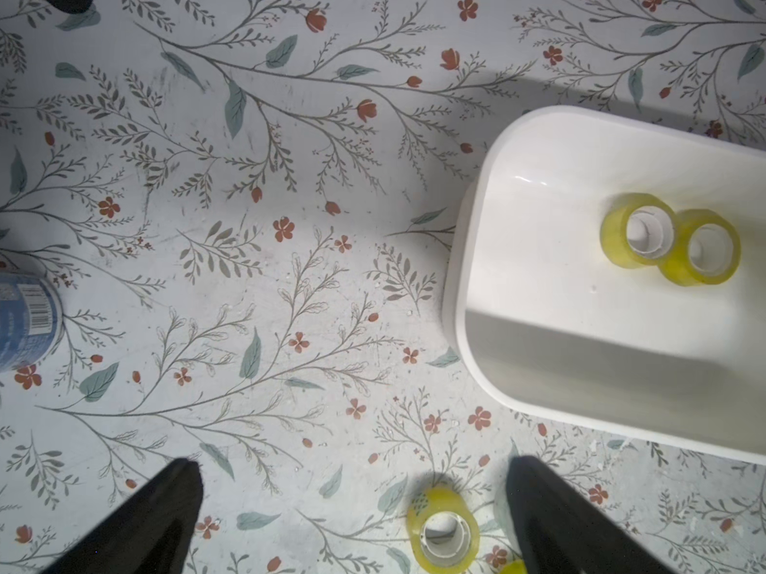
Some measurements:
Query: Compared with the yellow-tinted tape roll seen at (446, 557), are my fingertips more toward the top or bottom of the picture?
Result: top
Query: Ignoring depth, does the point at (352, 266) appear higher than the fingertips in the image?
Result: yes
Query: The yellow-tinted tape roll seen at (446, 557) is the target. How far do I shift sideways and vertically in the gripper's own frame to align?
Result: 6.8 centimetres to the right, 17.7 centimetres down
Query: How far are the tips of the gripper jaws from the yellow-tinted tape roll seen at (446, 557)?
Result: 20.0 centimetres
